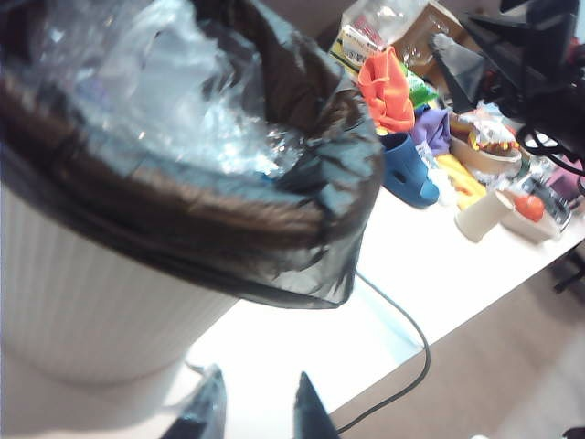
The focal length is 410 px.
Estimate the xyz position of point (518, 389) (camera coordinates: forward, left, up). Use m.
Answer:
(2.079, -1.089, -0.841)

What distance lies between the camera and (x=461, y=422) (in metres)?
1.72

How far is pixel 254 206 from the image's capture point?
18.1cm

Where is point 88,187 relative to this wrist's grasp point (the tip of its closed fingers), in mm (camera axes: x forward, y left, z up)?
(61, 70, 50)

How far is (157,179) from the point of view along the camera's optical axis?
16.0cm

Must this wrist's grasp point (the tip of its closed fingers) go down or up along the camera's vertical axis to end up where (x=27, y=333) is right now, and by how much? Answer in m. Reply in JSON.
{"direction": "down", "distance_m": 0.038}

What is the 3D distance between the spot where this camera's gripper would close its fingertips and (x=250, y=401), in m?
0.33

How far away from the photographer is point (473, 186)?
102.1cm

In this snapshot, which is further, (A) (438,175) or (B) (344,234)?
(A) (438,175)

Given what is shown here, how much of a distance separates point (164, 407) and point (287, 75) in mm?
293

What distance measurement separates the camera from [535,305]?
275.5 centimetres

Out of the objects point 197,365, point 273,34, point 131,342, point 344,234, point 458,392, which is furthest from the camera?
point 458,392

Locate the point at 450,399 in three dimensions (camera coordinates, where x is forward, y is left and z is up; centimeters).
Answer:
(177.5, -63.7, -76.0)

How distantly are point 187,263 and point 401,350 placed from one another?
445mm

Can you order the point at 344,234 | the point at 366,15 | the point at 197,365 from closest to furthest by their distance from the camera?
1. the point at 344,234
2. the point at 197,365
3. the point at 366,15

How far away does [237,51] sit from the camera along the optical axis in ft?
1.06

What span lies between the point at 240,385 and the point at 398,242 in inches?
16.41

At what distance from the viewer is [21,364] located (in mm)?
316

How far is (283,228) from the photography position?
0.19 m

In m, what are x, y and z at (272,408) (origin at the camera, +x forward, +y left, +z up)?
(0.405, 0.027, -0.183)

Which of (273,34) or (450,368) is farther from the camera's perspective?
(450,368)

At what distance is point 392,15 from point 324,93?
74.5 cm

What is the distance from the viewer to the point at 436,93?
1025 millimetres

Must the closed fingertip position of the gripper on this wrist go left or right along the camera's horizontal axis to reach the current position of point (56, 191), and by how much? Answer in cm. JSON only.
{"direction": "left", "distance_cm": 8.2}

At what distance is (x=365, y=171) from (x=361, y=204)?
0.03m

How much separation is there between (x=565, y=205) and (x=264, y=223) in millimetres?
1339

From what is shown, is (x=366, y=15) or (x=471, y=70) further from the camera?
(x=366, y=15)
